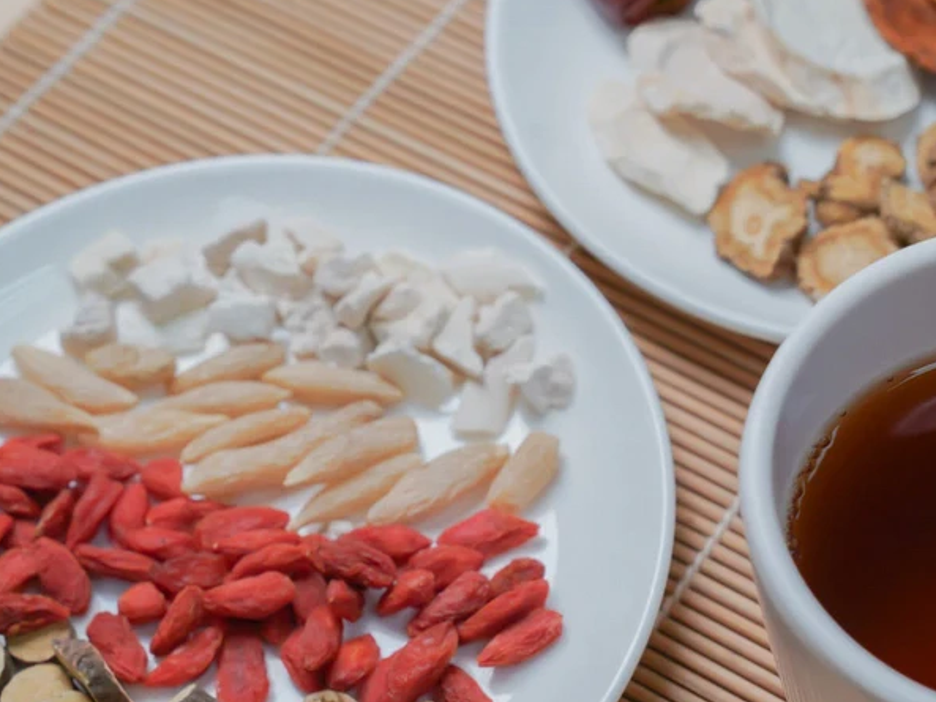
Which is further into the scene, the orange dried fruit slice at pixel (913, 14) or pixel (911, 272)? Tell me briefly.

the orange dried fruit slice at pixel (913, 14)

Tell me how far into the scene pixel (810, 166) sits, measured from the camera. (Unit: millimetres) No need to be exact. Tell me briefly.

385 mm, roughly.

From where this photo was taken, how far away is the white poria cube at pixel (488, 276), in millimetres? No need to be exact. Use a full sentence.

The camera is 360 mm from the white poria cube at pixel (488, 276).

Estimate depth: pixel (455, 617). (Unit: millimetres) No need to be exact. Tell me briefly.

I'd say 332 mm.

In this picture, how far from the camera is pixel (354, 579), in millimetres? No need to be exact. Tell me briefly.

Roughly 334 mm.

